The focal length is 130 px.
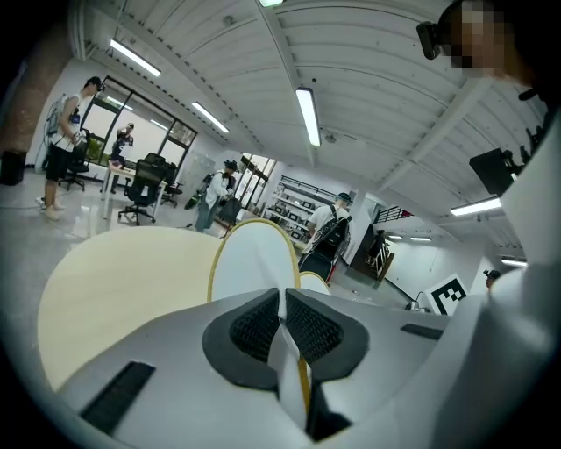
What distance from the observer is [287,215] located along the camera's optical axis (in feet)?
13.068

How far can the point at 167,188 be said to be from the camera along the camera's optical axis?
12.042 feet

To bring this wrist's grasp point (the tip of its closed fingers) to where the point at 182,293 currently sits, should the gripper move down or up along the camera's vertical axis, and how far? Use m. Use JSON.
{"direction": "down", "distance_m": 0.191}

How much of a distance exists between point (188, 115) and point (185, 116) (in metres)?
0.121

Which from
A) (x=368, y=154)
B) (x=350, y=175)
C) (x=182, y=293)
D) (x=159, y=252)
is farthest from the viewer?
(x=350, y=175)

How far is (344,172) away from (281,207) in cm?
252.0

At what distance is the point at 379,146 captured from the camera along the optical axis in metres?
2.343

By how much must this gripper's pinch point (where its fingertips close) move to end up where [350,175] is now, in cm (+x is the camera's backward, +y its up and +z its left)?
(-406.4, 171.3, -228.5)

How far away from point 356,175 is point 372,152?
150.4 centimetres

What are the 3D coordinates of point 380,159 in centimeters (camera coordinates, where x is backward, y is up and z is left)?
(-269.9, 161.5, -242.0)

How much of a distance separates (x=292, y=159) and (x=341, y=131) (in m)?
2.549

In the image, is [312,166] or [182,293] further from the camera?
[312,166]

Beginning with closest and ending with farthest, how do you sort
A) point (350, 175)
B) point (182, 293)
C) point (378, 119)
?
point (182, 293), point (378, 119), point (350, 175)

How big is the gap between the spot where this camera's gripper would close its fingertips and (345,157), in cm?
430.3

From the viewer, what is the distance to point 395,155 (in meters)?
2.216

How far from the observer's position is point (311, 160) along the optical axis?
4074 millimetres

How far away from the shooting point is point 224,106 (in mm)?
2927

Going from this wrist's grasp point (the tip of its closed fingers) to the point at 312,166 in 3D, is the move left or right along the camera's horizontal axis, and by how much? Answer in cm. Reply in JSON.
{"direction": "right", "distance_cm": 100.5}

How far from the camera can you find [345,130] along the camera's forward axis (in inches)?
96.39

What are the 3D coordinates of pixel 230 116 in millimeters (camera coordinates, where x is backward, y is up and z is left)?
(-3268, 3297, 1624)

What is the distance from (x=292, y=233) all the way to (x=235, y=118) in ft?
13.353

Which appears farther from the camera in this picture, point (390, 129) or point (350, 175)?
point (350, 175)

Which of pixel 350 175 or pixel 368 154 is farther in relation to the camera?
pixel 350 175

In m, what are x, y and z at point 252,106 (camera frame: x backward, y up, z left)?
(-2.797, 3.092, 0.823)

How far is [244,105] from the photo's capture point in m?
2.812

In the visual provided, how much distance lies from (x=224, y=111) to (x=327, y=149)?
3.245 meters

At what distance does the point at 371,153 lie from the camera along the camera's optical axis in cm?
272.3
